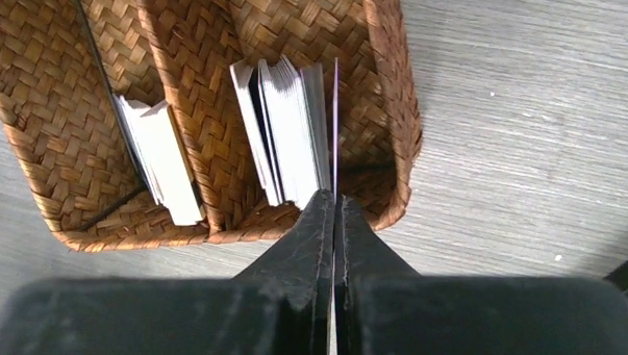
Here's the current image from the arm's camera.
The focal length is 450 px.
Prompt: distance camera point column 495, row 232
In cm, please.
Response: 26.5 cm

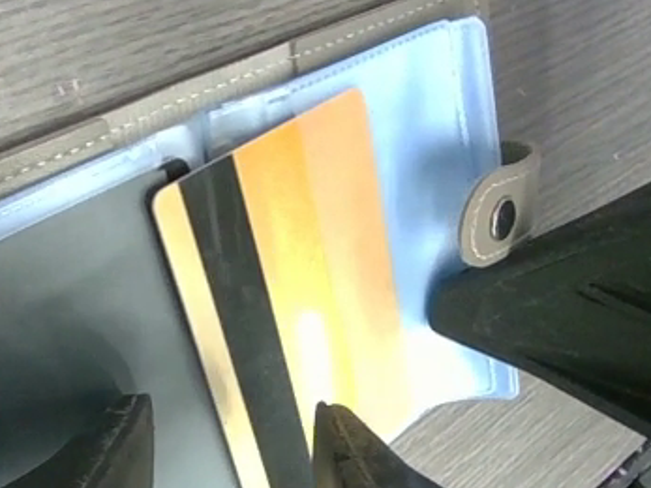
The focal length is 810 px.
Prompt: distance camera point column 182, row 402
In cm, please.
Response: 16.3 cm

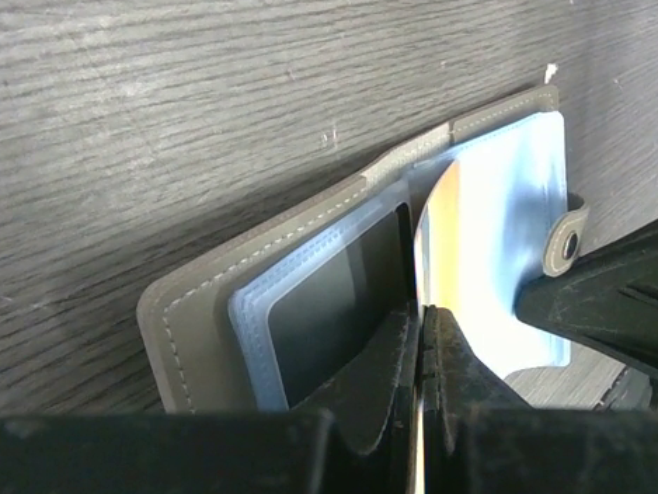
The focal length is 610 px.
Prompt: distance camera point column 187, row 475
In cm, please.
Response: 3.4 cm

